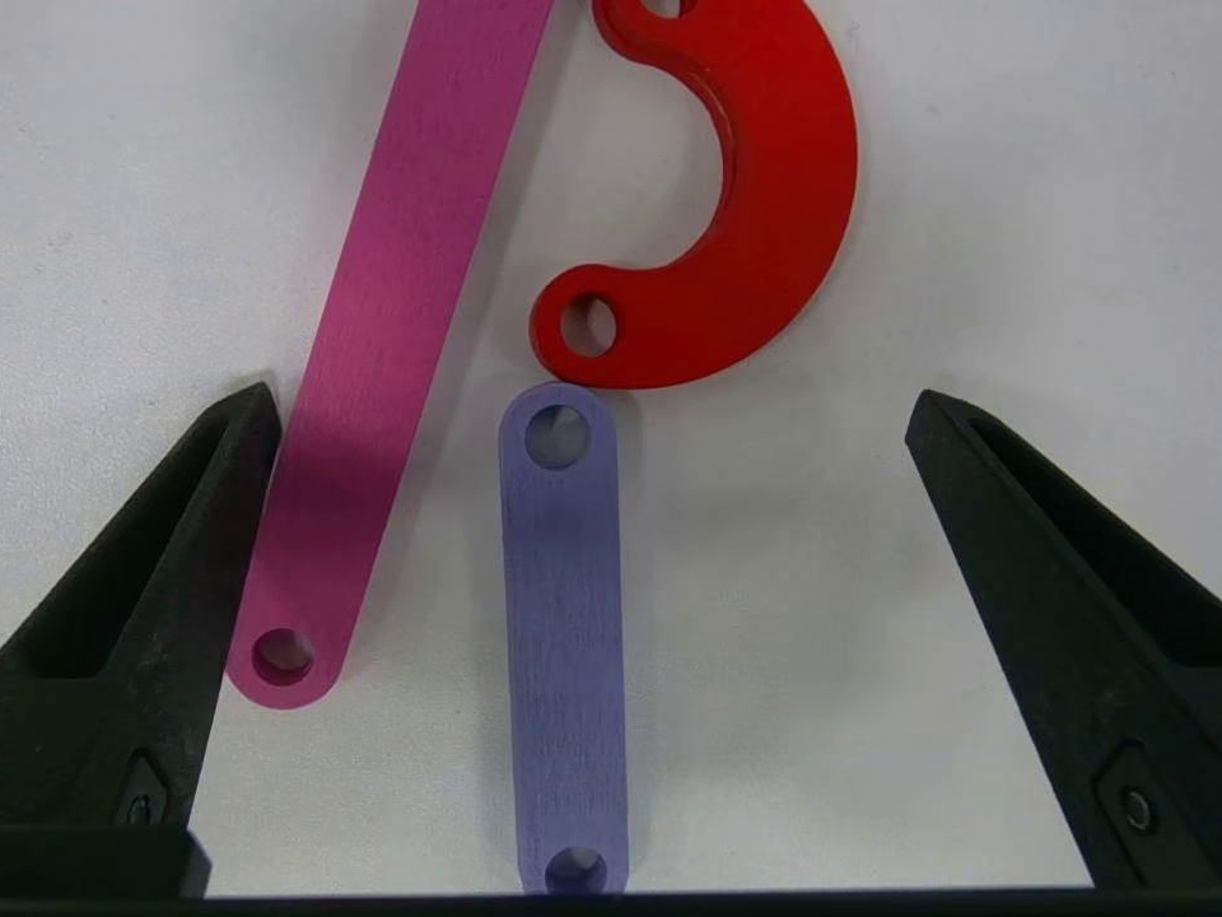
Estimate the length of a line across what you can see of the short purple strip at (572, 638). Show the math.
True size ≈ 1.8 cm
Endpoints: (508, 641), (622, 636)
Apparent size = √((622 - 508)² + (641 - 636)²) = 114 px
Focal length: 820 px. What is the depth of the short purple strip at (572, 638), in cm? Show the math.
Depth = focal length × true size / apparent size = 820 × 1.8 / 114 = 12.9 cm
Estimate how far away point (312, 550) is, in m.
0.123
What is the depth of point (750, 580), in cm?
13.8
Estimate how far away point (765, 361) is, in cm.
13.4
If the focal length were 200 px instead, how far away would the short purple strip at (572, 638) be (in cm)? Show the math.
Depth = focal length × true size / apparent size = 200 × 1.8 / 114 = 3.2 cm
